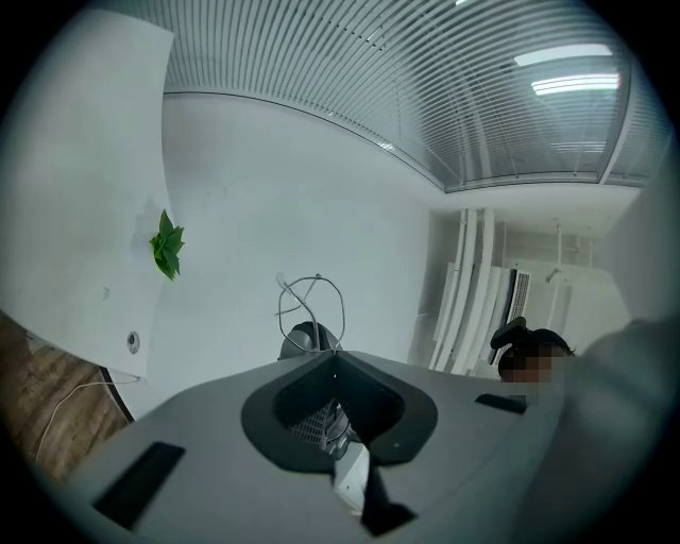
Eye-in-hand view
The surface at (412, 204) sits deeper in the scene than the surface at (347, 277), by 6.2 in.
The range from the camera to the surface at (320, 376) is 3.2 in.
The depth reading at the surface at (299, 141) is 16.5 in.
